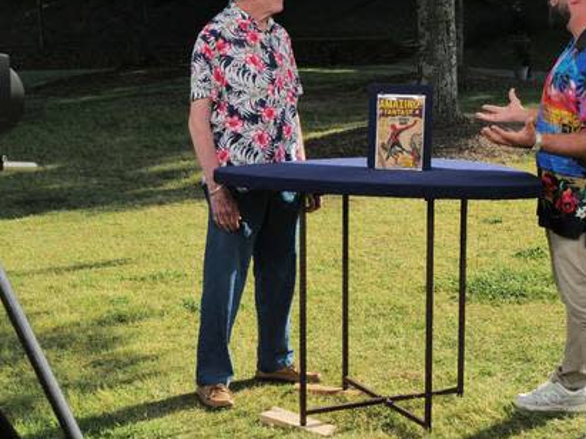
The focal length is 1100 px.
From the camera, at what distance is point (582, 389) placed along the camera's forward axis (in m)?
4.63

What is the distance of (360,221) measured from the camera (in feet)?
29.4

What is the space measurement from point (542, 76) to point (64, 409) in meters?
20.1

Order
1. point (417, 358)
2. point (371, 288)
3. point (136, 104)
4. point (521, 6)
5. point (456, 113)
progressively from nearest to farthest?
point (417, 358) → point (371, 288) → point (456, 113) → point (136, 104) → point (521, 6)

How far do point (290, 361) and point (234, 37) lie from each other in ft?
5.05

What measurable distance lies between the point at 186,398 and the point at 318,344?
1003mm

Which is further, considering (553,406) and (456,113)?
(456,113)

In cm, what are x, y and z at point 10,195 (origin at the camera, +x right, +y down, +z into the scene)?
(-263, -22, 1071)

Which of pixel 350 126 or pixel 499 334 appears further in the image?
pixel 350 126

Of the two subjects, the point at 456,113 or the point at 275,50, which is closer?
the point at 275,50

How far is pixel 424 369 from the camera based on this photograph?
17.1ft

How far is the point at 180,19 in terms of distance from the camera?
116ft

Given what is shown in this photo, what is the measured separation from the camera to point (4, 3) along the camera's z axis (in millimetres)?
41536

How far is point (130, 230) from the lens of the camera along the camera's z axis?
8992 mm

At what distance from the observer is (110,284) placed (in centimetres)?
719

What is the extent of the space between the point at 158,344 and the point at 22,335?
3.90 m

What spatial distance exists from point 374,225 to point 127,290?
2461mm

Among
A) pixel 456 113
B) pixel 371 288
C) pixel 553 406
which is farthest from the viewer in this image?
pixel 456 113

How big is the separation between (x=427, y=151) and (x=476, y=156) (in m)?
7.30

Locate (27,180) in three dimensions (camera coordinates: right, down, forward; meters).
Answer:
(-2.69, -0.40, 11.63)

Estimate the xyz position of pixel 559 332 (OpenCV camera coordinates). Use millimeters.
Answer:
(1415, 602, 5745)

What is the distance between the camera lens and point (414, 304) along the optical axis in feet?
21.2

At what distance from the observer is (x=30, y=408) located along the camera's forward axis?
5.01 m
